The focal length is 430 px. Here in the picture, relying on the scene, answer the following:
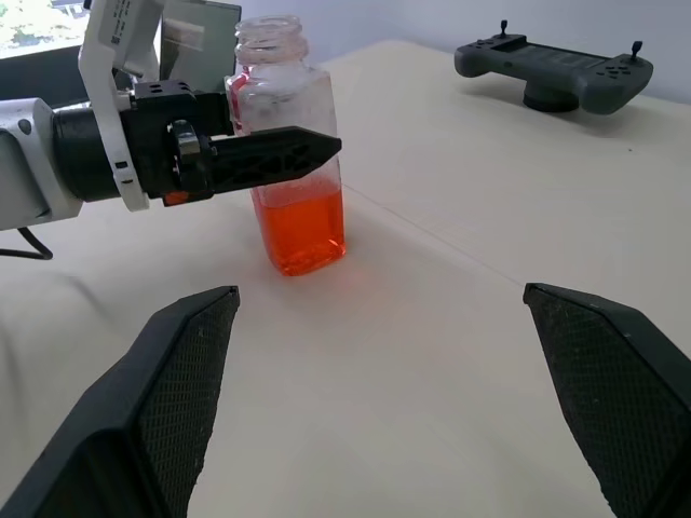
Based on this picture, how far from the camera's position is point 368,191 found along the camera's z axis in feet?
1.271

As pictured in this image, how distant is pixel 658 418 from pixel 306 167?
21.4cm

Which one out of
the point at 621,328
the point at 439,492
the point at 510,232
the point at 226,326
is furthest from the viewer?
the point at 510,232

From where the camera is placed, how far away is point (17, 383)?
0.247 metres

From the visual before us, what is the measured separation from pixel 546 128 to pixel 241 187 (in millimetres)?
371

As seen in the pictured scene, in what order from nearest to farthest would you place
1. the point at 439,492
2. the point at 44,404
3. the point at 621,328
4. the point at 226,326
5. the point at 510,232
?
the point at 621,328 → the point at 226,326 → the point at 439,492 → the point at 44,404 → the point at 510,232

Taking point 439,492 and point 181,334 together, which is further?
point 439,492

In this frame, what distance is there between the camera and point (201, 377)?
0.077 m

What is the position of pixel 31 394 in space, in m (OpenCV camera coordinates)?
(-0.178, 0.078, 0.242)

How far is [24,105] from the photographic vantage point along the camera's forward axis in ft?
0.679

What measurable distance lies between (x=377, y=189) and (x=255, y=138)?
18.0 cm

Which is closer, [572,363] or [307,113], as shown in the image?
[572,363]

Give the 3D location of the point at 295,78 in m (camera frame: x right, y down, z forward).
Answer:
(-0.025, -0.100, 0.234)

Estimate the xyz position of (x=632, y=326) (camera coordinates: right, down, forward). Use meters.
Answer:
(0.050, 0.011, 0.072)

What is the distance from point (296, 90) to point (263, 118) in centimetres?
2.4

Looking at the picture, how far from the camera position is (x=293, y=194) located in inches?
10.55

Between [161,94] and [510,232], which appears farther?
[510,232]

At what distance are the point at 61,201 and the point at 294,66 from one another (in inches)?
5.74

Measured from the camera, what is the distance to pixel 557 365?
0.089 metres

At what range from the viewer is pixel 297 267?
0.999 feet

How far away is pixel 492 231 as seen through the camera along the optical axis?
12.98 inches

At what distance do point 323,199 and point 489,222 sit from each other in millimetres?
142

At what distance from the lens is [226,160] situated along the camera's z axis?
22.3 cm
